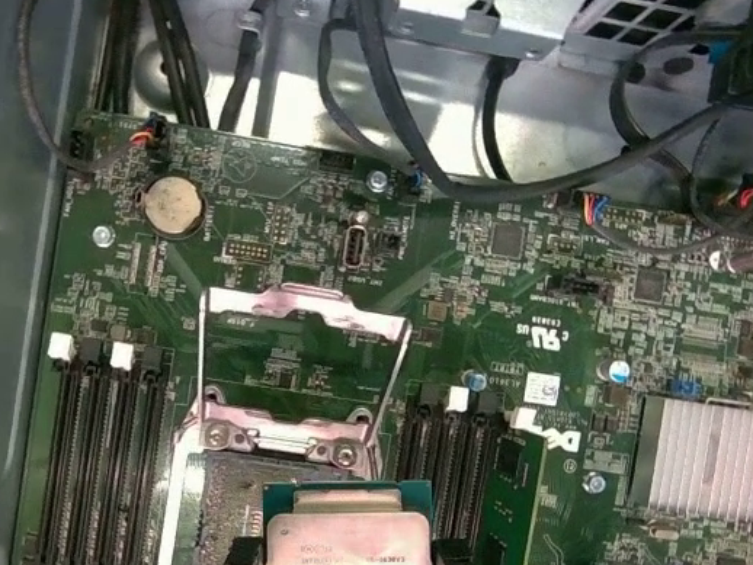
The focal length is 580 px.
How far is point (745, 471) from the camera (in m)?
0.216
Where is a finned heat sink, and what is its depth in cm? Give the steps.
Location: (707, 461)
Endpoints: (694, 515), (708, 404)
Size in pixels = sqrt((708 - 694)^2 + (515 - 404)^2) = 112 px
Real size: about 4.2 cm
Depth = focal length * real size / size in pixels = 580 * 4.2 / 112 = 21.8 cm
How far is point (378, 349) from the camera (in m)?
0.214
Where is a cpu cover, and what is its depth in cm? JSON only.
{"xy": [308, 304], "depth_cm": 20.9}
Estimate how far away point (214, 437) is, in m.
0.202
